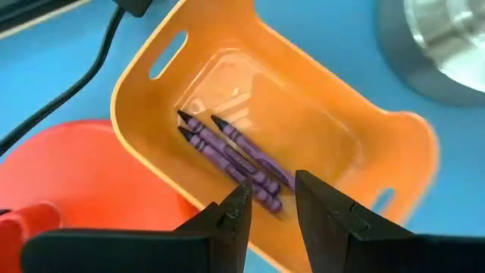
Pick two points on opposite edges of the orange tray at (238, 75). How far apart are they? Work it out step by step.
Actual size ≈ 15.4 cm
Opposite edges: (142, 47), (396, 222)
Size in pixels = sqrt((396 - 142)^2 + (222 - 47)^2) = 308 px
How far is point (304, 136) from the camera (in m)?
0.178
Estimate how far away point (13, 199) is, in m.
0.158
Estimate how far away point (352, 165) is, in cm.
17.4
